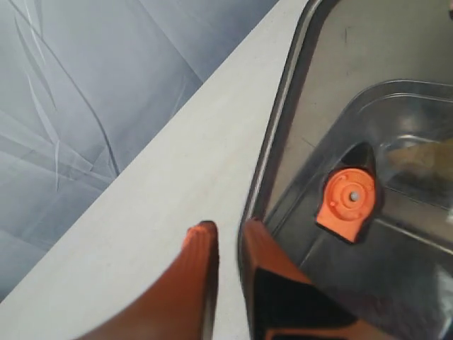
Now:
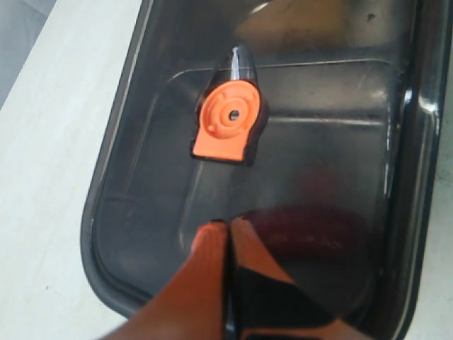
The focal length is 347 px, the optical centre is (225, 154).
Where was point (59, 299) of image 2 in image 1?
hidden
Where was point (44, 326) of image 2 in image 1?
hidden
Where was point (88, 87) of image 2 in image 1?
[237, 158]
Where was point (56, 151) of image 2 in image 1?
[201, 198]
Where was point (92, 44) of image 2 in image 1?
[246, 126]
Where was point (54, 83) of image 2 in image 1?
[208, 146]
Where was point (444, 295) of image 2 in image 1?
out of view
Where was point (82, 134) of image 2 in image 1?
[225, 192]
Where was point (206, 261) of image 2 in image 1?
on the gripper
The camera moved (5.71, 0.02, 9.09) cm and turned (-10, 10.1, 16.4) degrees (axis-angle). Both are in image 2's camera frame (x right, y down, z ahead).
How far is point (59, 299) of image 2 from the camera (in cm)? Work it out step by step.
Same point in image 1: hidden, so can't triangulate
Depth ≈ 25.3 cm
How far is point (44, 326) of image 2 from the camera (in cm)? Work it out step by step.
Same point in image 1: hidden, so can't triangulate
Depth ≈ 25.2 cm
